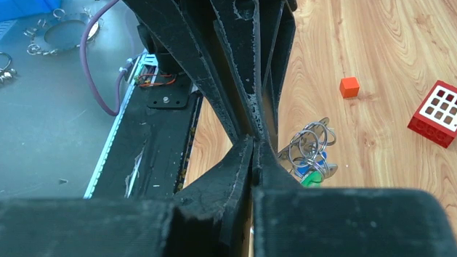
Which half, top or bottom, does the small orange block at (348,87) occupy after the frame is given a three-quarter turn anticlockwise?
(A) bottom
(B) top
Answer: (A) bottom
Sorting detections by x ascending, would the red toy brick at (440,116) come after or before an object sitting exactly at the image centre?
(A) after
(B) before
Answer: (A) after
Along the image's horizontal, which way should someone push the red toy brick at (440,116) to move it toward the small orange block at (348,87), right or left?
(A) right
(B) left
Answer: (B) left
